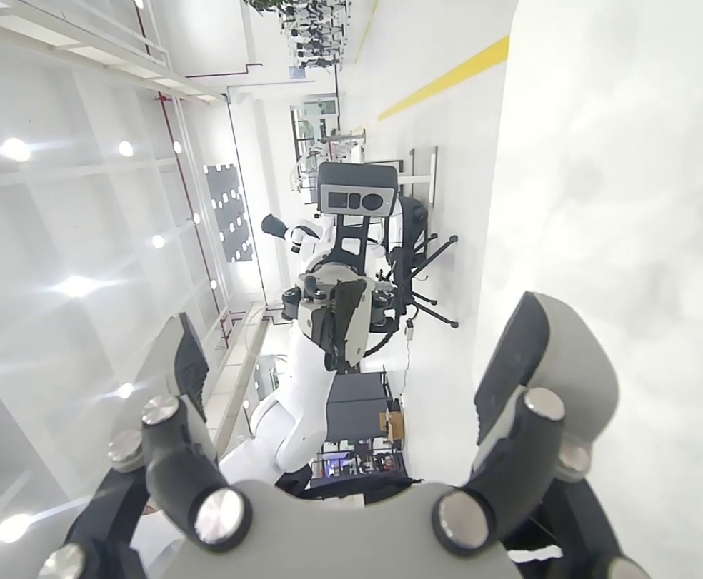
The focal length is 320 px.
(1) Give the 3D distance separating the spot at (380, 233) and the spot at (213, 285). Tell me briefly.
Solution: approx 5.21 metres
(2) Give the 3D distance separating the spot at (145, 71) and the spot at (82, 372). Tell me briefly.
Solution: approx 4.68 metres
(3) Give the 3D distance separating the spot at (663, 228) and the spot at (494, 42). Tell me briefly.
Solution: approx 1.87 metres
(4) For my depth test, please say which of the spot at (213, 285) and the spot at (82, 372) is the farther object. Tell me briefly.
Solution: Looks like the spot at (213, 285).
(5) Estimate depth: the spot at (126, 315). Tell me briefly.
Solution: Roughly 4.70 metres from the viewpoint.
